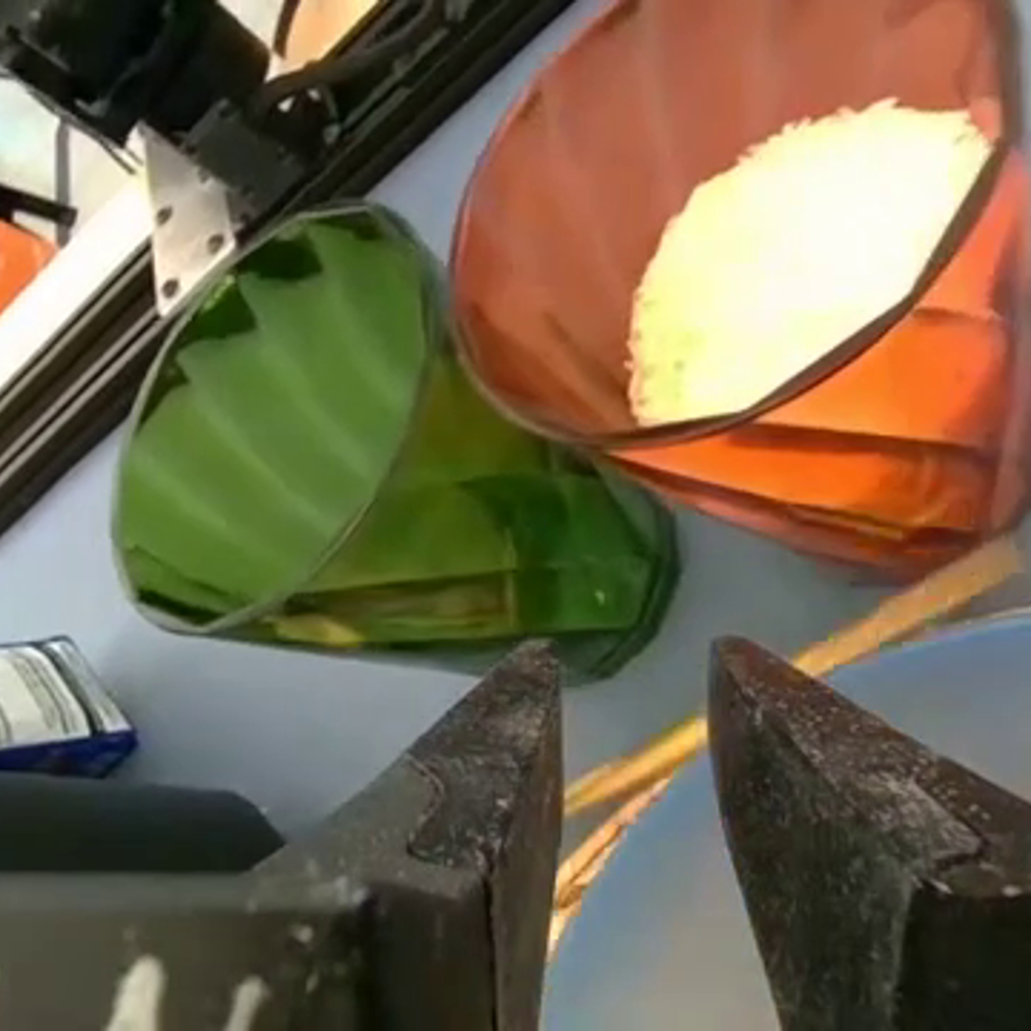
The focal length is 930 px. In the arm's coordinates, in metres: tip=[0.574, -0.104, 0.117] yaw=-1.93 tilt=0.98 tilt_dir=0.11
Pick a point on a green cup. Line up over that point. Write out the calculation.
Green cup: at (491, 528)
Spot straight below the gripper: (910, 822)
Gap right in the image ≈ -0.046 m
Gap up in the image ≈ 0.046 m
Image right, in the arm's axes = (cos(yaw), sin(yaw)) = (cos(-1.93), sin(-1.93)) = (-0.352, -0.936)
Image up, in the arm's axes = (-sin(yaw), cos(yaw)) = (0.936, -0.352)
Move = gap right * image right + gap up * image up = -0.046 * (-0.352, -0.936) + 0.046 * (0.936, -0.352) = (0.059, 0.027) m
New position = tip + move = (0.574, -0.104) + (0.059, 0.027) = (0.633, -0.077) m
Distance to move = sqrt(0.059^2 + 0.027^2) = 0.065 m
Lined up before the move (within 0.02 m)? 0.065 >= 0.02, so no
